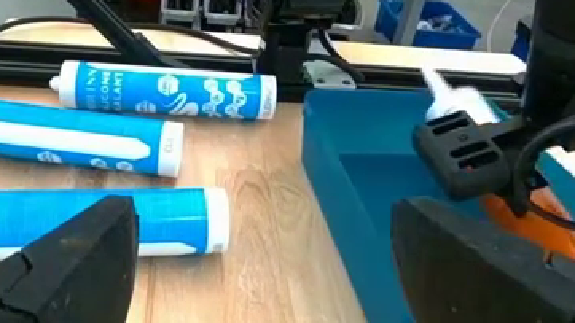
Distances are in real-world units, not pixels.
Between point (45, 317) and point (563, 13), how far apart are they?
0.28 metres

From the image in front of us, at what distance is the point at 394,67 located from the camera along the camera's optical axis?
26.02 inches

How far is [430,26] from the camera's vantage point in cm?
260.5

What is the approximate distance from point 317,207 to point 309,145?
5.3 cm

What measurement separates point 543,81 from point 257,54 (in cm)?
37.5

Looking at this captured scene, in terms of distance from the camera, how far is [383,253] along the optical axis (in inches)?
13.27

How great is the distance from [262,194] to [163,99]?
0.14m

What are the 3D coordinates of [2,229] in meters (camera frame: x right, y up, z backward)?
(-0.181, -0.044, -0.311)

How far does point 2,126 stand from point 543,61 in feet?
1.25

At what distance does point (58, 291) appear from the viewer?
6.2 cm

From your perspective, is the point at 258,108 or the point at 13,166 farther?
the point at 258,108

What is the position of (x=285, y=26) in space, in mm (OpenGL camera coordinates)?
(-3, 142, -539)

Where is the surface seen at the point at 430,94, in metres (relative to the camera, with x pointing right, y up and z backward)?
(0.132, 0.064, -0.505)

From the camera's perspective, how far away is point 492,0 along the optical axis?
133.61 inches

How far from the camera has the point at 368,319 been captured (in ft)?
1.18

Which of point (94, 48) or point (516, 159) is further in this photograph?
point (94, 48)

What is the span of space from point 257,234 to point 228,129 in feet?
0.48

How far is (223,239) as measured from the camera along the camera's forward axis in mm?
360

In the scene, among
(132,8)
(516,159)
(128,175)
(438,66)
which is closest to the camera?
(516,159)

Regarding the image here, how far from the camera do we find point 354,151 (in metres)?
0.51

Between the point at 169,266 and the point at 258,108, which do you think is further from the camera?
the point at 258,108

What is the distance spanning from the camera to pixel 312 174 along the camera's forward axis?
1.510 ft

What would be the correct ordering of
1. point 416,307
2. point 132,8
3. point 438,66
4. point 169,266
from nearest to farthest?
point 416,307 < point 169,266 < point 438,66 < point 132,8
